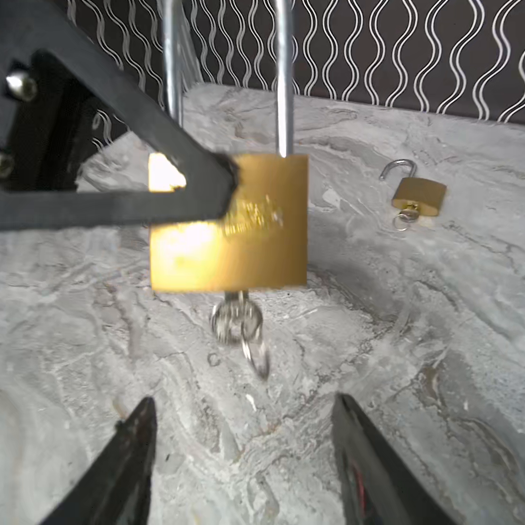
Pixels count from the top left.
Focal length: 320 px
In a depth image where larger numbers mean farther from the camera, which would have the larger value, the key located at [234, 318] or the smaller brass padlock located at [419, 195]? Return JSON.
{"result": "the smaller brass padlock"}
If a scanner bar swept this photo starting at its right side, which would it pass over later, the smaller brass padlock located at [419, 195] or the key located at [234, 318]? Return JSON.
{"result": "the key"}
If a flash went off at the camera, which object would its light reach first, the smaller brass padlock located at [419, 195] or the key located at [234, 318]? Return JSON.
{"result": "the key"}
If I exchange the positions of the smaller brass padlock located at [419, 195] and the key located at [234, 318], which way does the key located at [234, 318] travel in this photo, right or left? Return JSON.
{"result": "right"}
